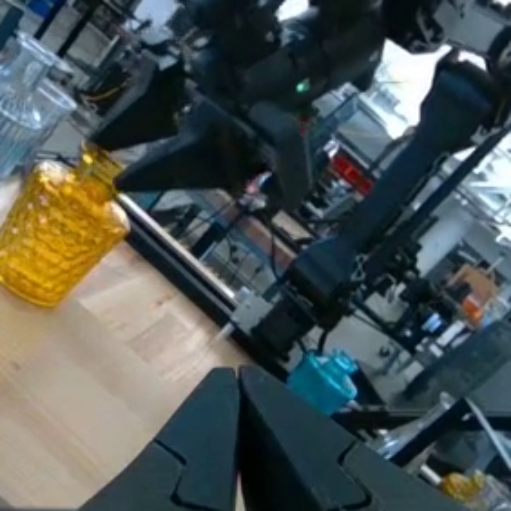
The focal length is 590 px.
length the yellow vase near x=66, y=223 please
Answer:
about 0.106 metres
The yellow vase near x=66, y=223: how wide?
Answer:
about 0.064 metres
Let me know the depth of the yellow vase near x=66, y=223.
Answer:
about 0.364 metres
